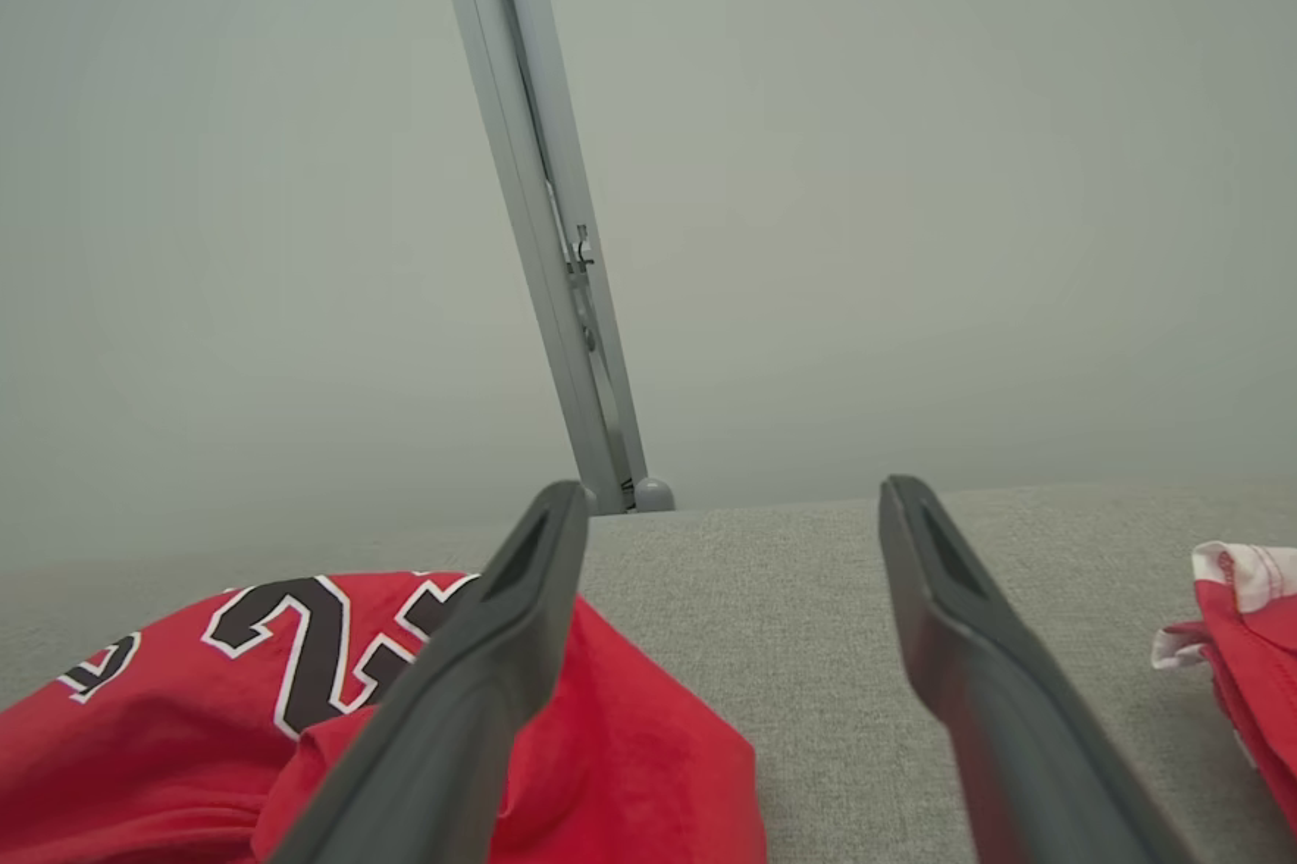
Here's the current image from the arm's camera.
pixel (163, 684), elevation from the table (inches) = 3.2
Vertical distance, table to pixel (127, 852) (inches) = 2.1
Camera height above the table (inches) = 8.0
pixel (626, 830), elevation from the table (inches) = 1.3
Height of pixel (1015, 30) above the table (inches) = 10.4
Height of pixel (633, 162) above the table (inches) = 8.2
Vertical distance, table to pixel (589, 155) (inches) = 8.6
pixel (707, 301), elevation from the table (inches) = 3.2
